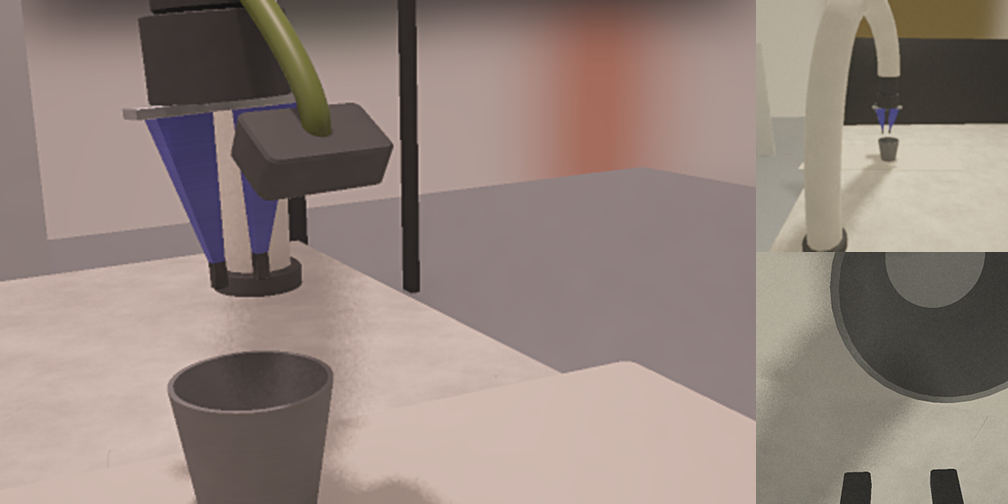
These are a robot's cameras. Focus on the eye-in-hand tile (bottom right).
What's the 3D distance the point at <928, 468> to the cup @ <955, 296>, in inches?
Roughly 5.7 in
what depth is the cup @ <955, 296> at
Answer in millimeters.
Roughly 185 mm
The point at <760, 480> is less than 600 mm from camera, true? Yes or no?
Yes
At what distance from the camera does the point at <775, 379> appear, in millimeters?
Roughly 225 mm
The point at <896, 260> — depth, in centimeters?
Roughly 17.7 cm
